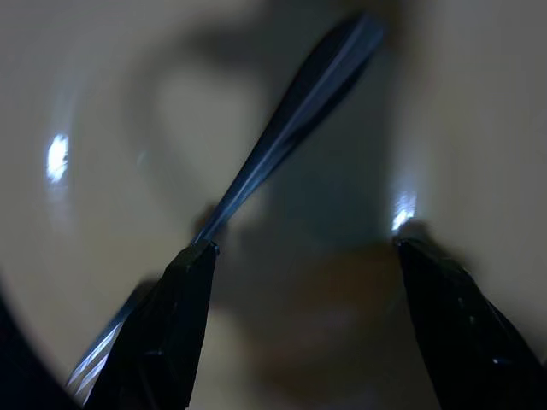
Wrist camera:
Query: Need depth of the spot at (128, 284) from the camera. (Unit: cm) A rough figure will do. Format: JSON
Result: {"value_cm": 12}
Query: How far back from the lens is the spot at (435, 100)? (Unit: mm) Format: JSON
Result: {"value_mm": 91}
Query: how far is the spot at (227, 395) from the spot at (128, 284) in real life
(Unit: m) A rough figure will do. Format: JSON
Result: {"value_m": 0.05}
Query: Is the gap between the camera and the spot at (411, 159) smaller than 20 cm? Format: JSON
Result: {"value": true}
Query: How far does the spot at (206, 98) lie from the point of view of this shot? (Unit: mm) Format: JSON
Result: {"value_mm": 105}
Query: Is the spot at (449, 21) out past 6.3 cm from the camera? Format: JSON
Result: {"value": true}
